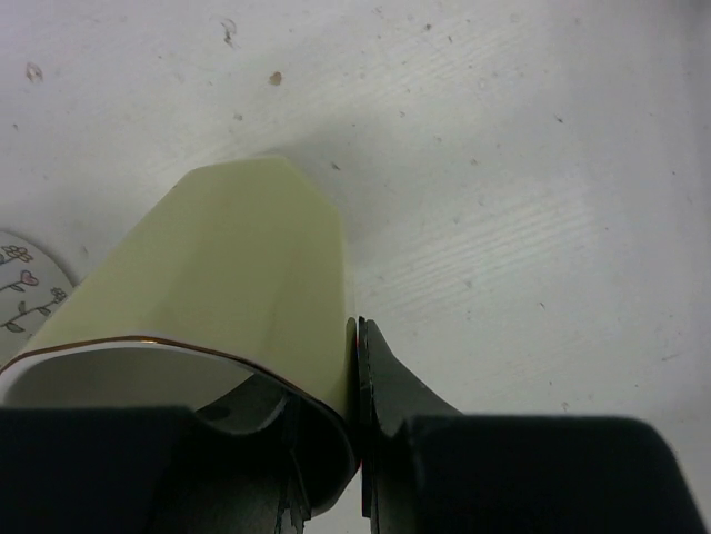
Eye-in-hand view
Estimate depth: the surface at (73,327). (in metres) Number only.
0.082
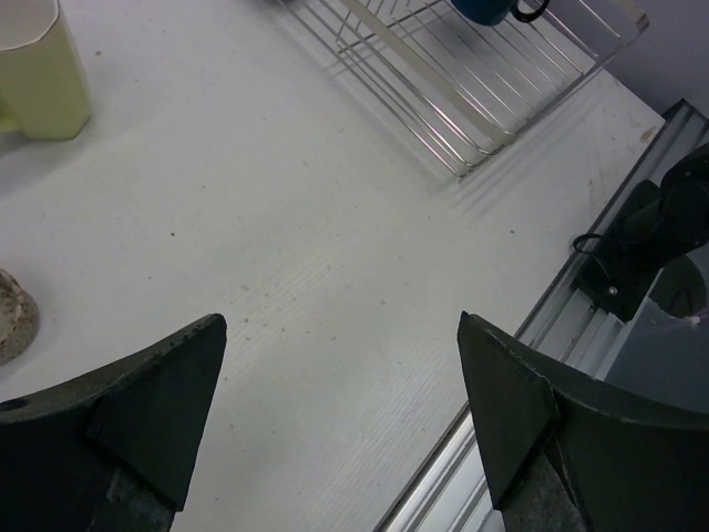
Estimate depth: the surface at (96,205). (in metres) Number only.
0.370
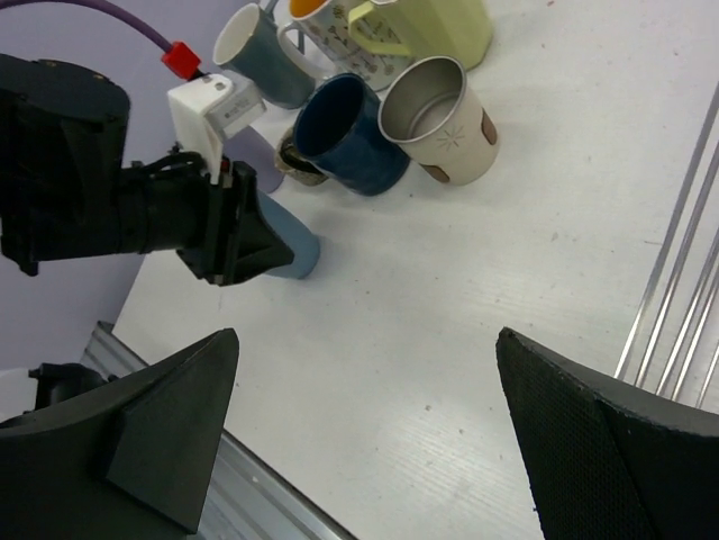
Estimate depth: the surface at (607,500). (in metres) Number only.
0.080
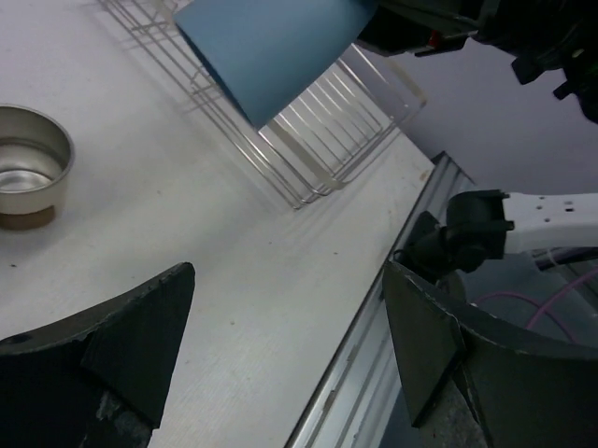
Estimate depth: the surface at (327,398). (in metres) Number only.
0.396
